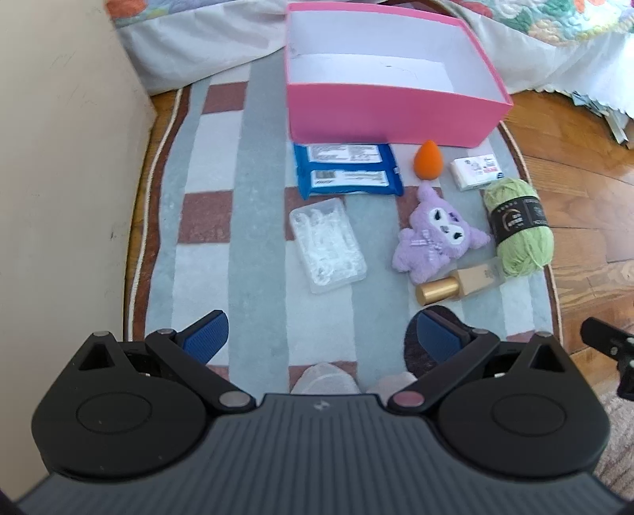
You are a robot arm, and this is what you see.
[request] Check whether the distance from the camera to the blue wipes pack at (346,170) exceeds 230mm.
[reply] yep
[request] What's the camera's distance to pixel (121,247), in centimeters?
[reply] Somewhere near 32.1cm.
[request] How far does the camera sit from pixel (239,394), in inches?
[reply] Depth: 2.5in.
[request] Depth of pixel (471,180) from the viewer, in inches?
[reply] Looks like 14.1in.
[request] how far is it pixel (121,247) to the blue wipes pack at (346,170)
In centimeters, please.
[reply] approx 30.4cm
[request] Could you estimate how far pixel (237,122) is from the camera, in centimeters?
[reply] It's roughly 38.9cm from the lens.
